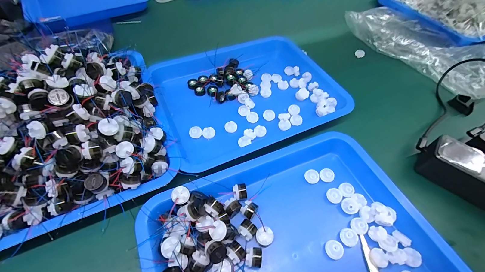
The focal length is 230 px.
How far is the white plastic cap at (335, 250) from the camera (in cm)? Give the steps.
Endpoints: (334, 240), (334, 260)
Actual span ≈ 2.5 cm
Apparent span = 260 - 240 = 20 px
Distance = focal length · actual span / apparent span = 230 · 2.5 / 20 = 28.8 cm
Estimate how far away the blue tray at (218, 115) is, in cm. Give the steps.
Endpoints: (178, 146), (347, 91)
Actual span ≈ 33.6 cm
Apparent span = √((347 - 178)² + (146 - 91)²) = 178 px
Distance = focal length · actual span / apparent span = 230 · 33.6 / 178 = 43.4 cm
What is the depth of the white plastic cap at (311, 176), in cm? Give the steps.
Endpoints: (304, 176), (319, 176)
Actual span ≈ 2.3 cm
Apparent span = 319 - 304 = 15 px
Distance = focal length · actual span / apparent span = 230 · 2.3 / 15 = 35.3 cm
